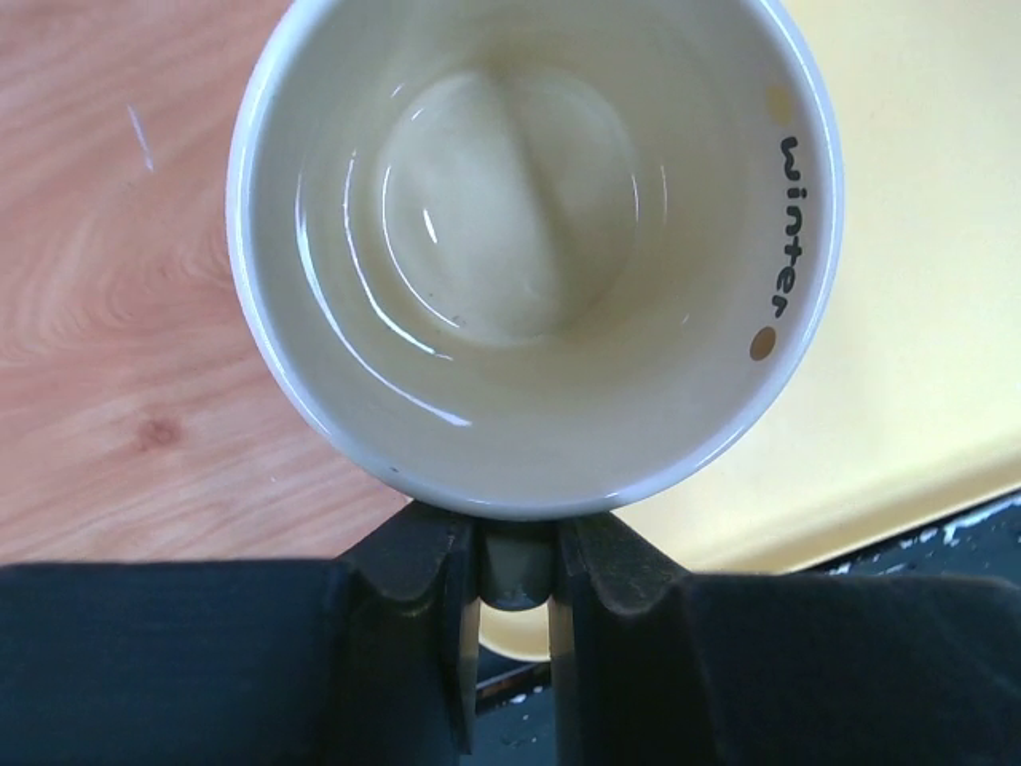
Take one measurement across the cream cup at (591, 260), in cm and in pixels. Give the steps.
Actual size: about 8.6 cm
Endpoints: (232, 260), (836, 260)
Apparent size = 836 - 232 = 604 px
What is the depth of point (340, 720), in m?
0.038
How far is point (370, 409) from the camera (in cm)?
10.0
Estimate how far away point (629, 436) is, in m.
0.105
